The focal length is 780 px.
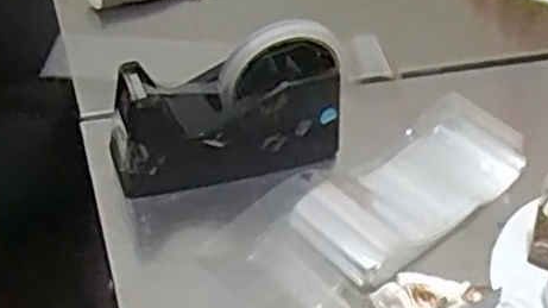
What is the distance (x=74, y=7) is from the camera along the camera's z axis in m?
0.68

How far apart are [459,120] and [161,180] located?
0.23m

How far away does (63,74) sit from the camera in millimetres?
607

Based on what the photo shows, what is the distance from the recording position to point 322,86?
0.53 metres

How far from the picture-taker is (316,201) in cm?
50.9

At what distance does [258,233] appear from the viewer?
50.7 centimetres

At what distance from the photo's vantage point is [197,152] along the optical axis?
1.724 feet

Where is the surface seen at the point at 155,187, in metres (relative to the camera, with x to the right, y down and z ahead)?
(-0.081, 0.022, 0.533)

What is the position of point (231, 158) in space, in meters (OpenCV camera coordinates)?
(-0.030, 0.003, 0.539)

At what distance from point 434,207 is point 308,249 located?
0.11m

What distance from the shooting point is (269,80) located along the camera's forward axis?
20.55 inches

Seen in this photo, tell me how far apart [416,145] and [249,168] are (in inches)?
4.96

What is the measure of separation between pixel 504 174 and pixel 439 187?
0.05 m

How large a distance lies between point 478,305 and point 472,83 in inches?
10.23

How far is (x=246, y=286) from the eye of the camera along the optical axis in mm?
488

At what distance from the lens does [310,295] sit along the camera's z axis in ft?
1.57

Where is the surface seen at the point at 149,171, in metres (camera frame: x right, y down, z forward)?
(-0.084, 0.011, 0.523)
